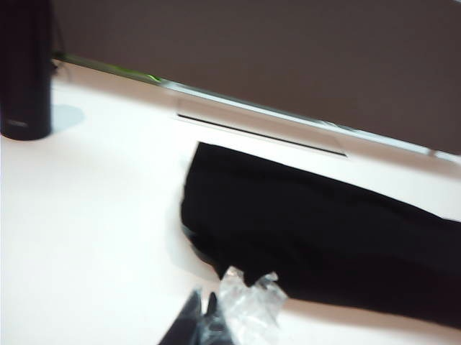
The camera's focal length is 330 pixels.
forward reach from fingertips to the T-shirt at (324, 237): 26.8 centimetres.
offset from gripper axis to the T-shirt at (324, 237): 12.1 centimetres right; 19.9 centimetres down.
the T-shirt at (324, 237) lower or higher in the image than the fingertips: Higher.
